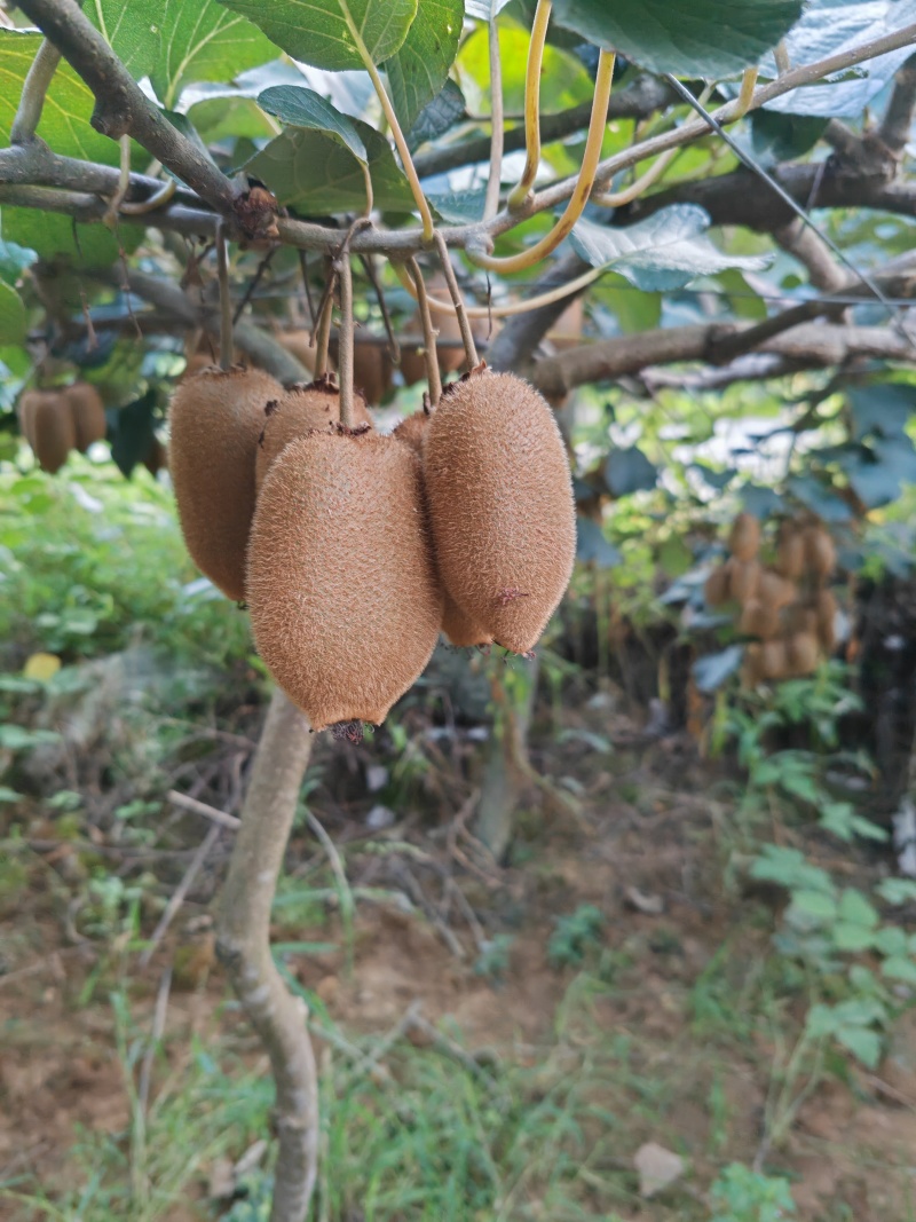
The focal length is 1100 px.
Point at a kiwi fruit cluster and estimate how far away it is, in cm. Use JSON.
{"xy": [371, 528], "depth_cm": 26.9}
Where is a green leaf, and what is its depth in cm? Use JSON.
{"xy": [658, 249], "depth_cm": 36.3}
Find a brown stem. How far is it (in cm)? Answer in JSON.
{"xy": [346, 341], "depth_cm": 28.0}
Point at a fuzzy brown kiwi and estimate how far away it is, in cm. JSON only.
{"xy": [342, 575], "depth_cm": 26.3}
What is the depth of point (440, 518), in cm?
28.2
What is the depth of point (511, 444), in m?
0.280
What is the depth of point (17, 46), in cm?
29.8
